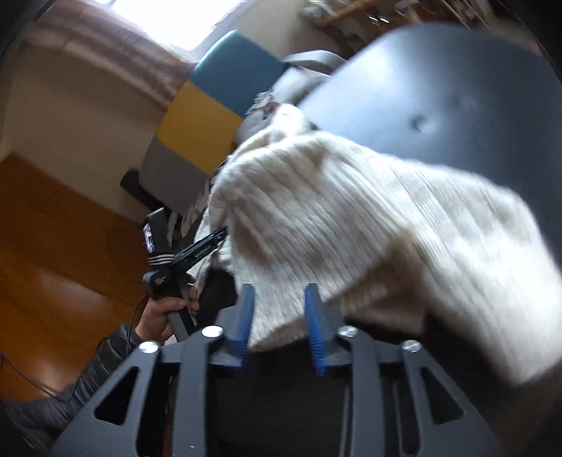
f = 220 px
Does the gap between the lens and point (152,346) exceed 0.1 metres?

No.

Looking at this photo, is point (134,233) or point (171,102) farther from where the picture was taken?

Point (134,233).

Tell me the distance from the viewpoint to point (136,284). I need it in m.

1.307 metres.

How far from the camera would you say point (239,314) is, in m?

0.086 metres.

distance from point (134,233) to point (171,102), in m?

1.105 metres.

